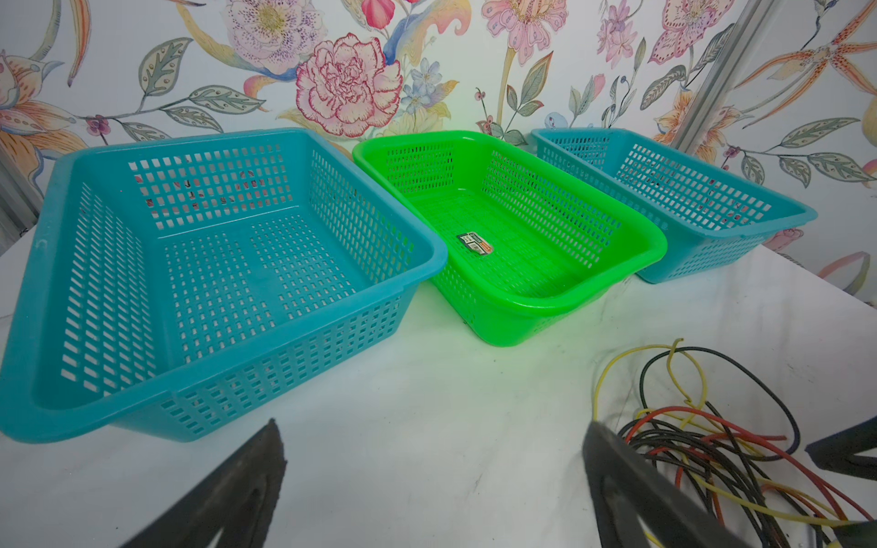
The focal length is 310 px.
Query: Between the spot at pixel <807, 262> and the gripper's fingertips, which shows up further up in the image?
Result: the spot at pixel <807, 262>
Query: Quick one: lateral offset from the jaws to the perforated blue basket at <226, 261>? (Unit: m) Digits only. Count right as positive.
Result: -0.251
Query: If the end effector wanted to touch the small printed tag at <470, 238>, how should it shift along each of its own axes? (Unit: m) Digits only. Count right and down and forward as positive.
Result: (+0.054, +0.083, +0.365)
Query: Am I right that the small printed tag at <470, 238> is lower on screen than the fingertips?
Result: no
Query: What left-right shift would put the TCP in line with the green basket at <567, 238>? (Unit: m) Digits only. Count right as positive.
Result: +0.190
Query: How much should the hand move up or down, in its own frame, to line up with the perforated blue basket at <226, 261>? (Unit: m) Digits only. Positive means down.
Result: +0.074
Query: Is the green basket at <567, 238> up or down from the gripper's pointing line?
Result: down
